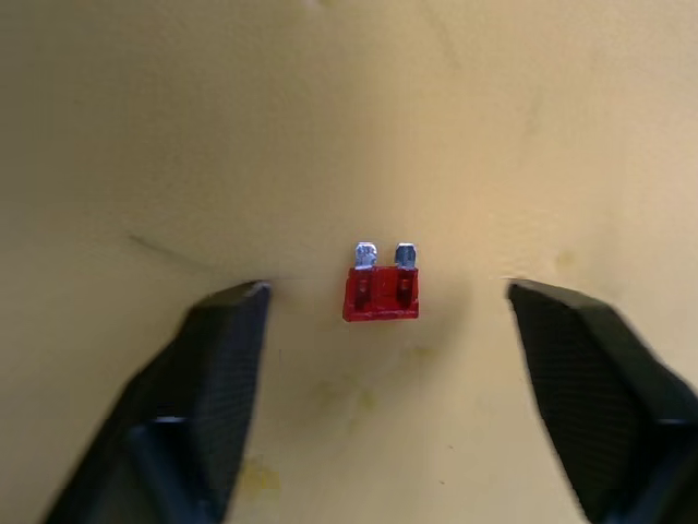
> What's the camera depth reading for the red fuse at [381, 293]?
10.5 cm
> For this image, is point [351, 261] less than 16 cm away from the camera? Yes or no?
Yes
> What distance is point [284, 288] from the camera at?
9.9 cm
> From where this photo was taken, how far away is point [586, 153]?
11.8 cm
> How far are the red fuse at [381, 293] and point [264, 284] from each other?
2.8 cm
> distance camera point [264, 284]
9.8 cm
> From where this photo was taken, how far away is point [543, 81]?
10.8 cm
